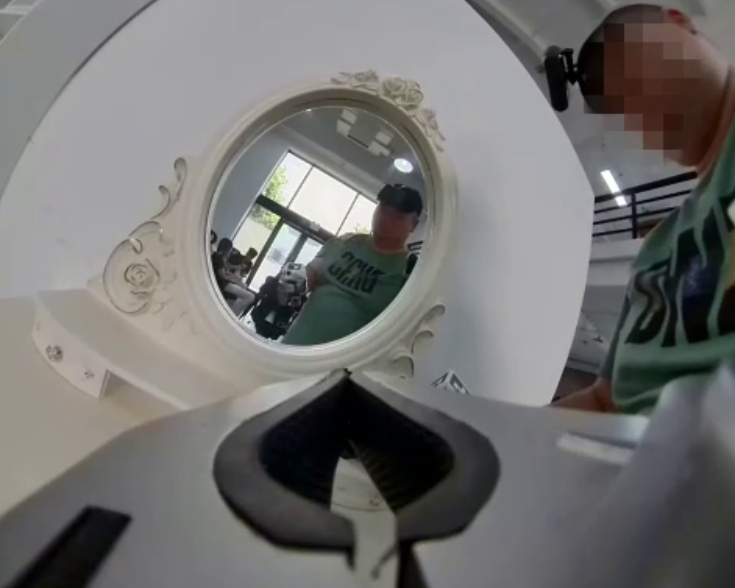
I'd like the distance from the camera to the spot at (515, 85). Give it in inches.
The spot at (515, 85) sits about 25.6 in away.

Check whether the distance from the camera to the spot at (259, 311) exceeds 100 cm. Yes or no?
No

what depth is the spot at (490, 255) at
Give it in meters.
Looks like 0.585 m.

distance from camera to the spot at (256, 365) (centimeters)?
40.1 cm.

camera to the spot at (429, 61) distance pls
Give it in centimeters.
That's 49.2 cm.

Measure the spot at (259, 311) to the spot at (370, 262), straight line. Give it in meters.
roughly 0.249 m

